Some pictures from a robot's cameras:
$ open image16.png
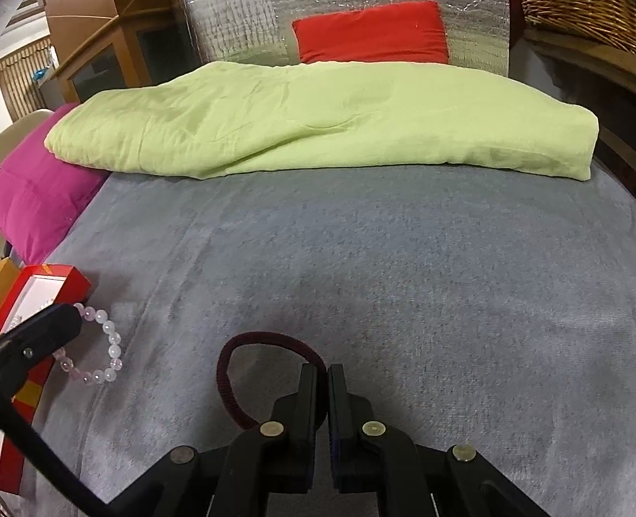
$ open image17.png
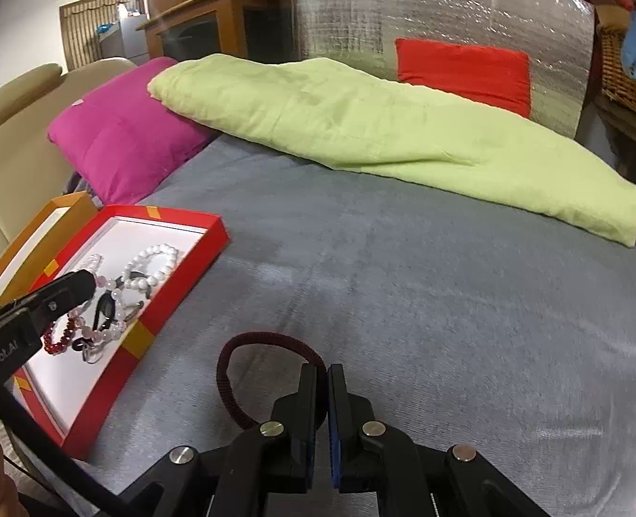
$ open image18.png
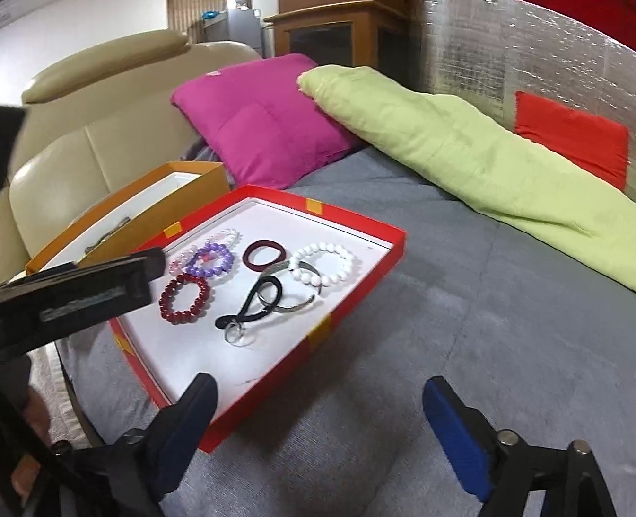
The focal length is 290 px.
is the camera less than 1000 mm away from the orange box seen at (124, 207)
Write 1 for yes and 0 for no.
1
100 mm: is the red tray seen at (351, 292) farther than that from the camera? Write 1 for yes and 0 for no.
1
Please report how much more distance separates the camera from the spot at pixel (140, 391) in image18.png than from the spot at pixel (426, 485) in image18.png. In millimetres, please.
74 mm
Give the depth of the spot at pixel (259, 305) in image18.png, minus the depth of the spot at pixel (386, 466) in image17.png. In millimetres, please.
205 mm
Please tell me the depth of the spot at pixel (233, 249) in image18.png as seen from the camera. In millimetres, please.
334 mm
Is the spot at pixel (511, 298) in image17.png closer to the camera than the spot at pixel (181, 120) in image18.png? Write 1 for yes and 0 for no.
1
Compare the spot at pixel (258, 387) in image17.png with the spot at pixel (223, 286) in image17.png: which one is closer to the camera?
the spot at pixel (258, 387) in image17.png
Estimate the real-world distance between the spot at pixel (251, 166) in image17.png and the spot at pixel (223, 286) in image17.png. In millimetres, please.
238 mm
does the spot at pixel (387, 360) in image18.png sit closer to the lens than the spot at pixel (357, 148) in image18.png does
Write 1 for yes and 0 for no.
1
